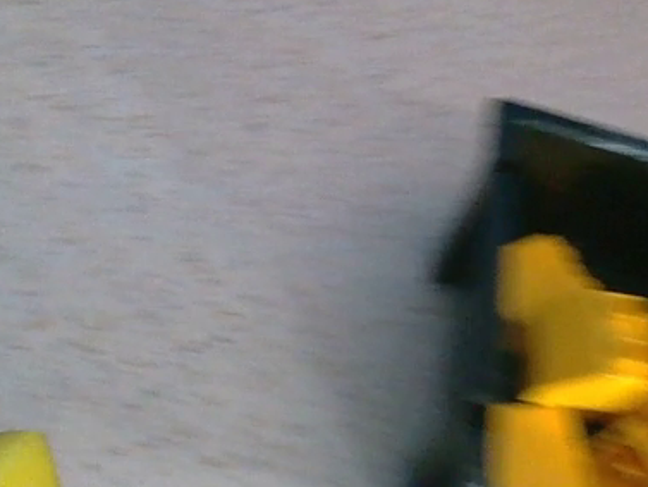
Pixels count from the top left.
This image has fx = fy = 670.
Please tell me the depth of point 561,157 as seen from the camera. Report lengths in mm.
250
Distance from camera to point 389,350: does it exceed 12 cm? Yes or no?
yes
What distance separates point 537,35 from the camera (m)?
0.394
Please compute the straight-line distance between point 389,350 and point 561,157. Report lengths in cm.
10.1
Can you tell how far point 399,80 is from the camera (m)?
0.355
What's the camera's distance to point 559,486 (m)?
0.214
